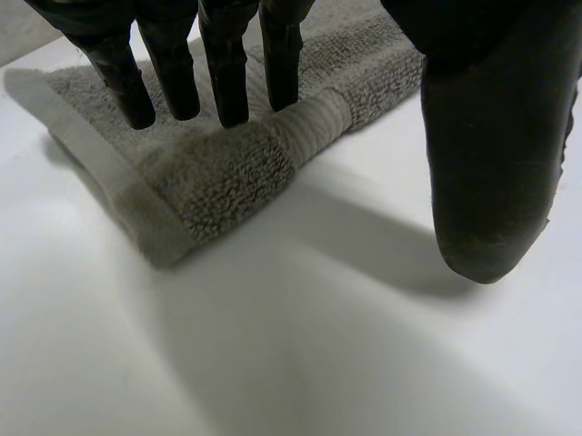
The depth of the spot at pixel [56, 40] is 20.8 in.
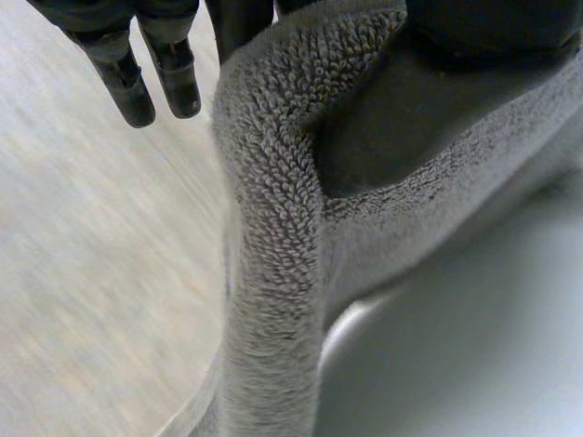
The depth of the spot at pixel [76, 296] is 20.5 in.
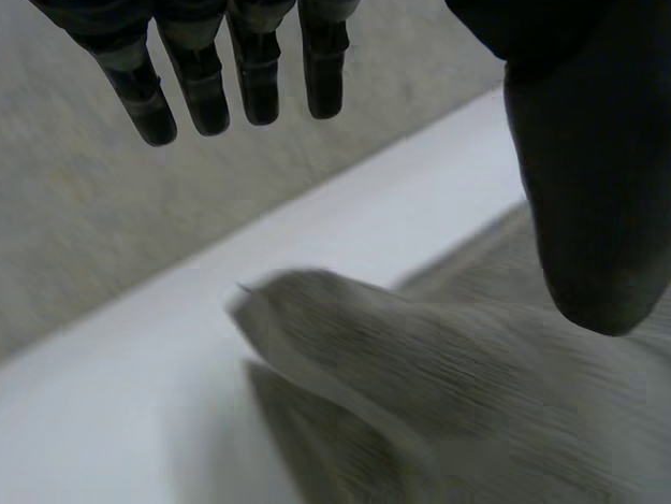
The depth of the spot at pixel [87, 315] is 21.0 in.
